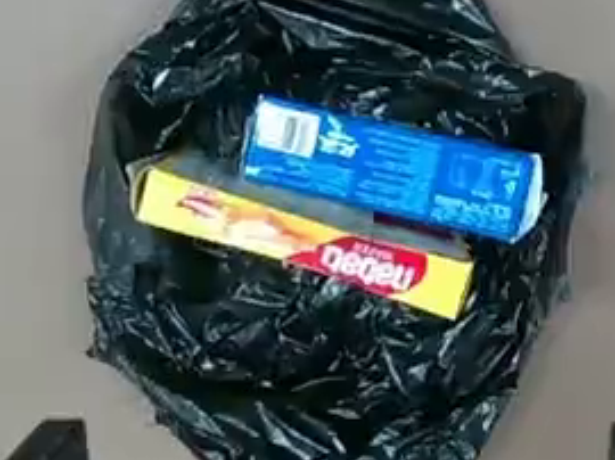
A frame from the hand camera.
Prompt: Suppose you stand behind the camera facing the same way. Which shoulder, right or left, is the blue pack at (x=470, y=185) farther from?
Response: left

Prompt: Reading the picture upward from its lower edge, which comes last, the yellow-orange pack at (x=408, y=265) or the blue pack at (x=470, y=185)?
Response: the blue pack

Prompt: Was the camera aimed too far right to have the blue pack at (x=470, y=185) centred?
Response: no

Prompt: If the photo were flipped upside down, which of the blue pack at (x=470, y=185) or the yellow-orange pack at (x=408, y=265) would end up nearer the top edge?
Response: the yellow-orange pack

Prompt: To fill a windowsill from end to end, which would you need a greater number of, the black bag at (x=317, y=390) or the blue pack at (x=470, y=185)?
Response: the blue pack

